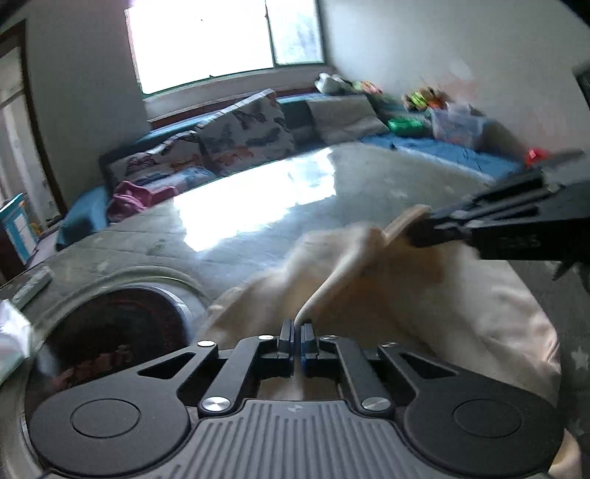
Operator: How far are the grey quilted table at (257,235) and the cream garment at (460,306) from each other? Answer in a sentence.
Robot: They're about 22.7cm apart.
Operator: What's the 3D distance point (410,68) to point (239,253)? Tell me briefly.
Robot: Roughly 239.6cm.
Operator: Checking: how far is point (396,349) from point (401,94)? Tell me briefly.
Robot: 258.4cm
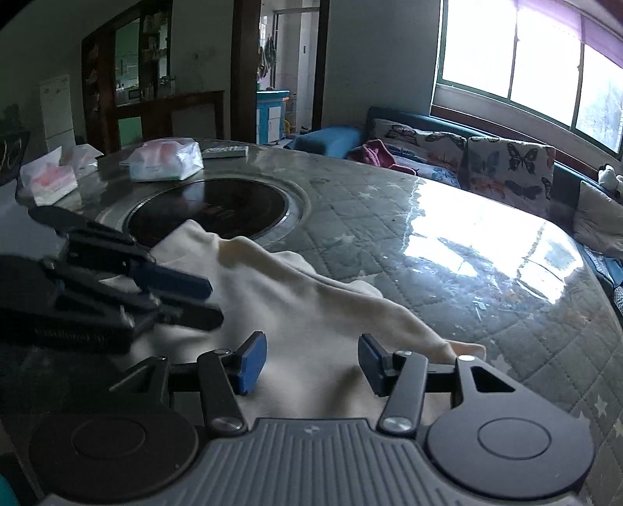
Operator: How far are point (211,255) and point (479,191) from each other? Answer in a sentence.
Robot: They're about 168.9cm apart.
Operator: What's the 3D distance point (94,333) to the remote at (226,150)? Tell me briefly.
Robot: Roughly 57.2cm.
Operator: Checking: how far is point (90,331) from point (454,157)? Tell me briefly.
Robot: 182.5cm
